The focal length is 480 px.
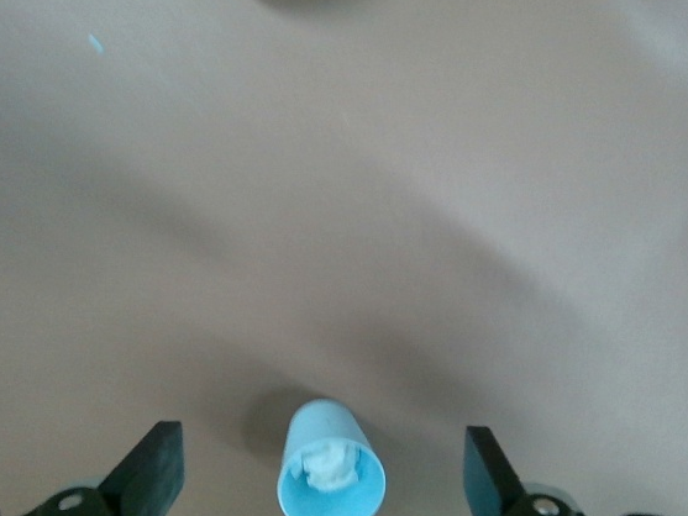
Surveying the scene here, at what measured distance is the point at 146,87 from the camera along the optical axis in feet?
1.140

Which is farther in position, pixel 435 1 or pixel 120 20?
pixel 435 1

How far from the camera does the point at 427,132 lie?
1.238ft

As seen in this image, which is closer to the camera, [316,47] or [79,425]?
[316,47]

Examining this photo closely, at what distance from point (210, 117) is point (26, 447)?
299mm

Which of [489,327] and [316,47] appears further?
[489,327]

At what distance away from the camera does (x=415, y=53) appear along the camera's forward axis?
0.366m

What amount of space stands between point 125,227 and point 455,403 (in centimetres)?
30.8

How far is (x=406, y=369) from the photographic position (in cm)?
40.9

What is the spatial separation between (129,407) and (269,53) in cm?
29.7

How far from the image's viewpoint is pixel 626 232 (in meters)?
0.411

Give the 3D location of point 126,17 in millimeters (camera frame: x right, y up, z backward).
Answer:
(-151, 167, -339)

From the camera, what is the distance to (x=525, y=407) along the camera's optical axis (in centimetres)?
42.7

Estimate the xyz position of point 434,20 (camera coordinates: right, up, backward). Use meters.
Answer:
(0.068, 0.180, -0.364)

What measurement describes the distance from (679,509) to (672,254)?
263 mm

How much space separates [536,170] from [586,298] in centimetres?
12.3

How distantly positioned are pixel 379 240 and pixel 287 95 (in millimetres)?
131

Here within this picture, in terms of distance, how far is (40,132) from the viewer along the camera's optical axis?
0.344 metres

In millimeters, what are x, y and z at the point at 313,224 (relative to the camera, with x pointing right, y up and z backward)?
(-24, 27, -378)

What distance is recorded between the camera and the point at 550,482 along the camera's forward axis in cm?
44.2

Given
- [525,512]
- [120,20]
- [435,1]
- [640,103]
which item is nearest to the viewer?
[525,512]

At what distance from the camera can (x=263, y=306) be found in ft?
1.262

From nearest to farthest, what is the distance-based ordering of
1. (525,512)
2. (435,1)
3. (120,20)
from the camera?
(525,512)
(120,20)
(435,1)
